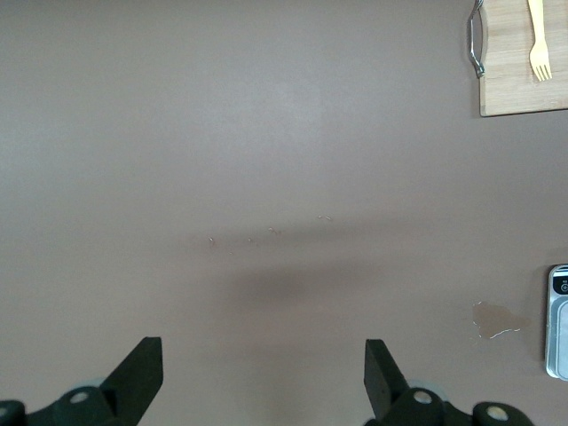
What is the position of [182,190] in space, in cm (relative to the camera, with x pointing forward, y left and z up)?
(56.7, 17.2, 4.4)

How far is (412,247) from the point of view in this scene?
577 millimetres

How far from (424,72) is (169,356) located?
0.645 m

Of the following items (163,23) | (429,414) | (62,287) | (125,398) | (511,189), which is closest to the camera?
(429,414)

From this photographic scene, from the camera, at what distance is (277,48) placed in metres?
0.527

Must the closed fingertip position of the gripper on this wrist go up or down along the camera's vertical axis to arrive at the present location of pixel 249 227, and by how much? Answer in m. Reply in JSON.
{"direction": "up", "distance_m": 0.044}

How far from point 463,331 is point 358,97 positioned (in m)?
0.442

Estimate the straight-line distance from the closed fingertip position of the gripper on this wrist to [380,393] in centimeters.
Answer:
5.9

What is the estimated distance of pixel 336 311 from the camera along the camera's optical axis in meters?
0.598

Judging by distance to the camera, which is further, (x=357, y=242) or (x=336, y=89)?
(x=357, y=242)

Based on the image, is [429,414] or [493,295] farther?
[493,295]

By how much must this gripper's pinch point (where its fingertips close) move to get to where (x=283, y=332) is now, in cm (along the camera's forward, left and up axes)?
(44.2, -0.5, -14.2)

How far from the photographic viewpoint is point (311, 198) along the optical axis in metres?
0.566

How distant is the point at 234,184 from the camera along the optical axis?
56.4 cm

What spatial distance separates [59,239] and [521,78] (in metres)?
0.792

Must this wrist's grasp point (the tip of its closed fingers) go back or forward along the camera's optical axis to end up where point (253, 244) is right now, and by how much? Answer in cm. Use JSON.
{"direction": "forward", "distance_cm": 41.7}

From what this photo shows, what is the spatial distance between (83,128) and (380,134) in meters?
0.478

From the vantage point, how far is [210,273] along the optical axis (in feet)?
1.939

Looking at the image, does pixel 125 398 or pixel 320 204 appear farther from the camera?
pixel 320 204

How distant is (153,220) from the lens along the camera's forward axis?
1.892 feet

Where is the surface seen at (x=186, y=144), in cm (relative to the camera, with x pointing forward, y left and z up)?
(55.4, 16.1, 11.7)

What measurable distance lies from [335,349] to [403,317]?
133 mm

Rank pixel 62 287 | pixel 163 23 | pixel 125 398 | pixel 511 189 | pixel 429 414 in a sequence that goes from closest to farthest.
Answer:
1. pixel 429 414
2. pixel 125 398
3. pixel 163 23
4. pixel 511 189
5. pixel 62 287

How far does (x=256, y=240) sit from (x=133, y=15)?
397 mm

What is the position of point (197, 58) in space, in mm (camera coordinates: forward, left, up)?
(532, 139, 247)

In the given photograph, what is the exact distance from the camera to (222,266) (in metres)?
0.588

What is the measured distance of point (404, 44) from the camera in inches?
20.59
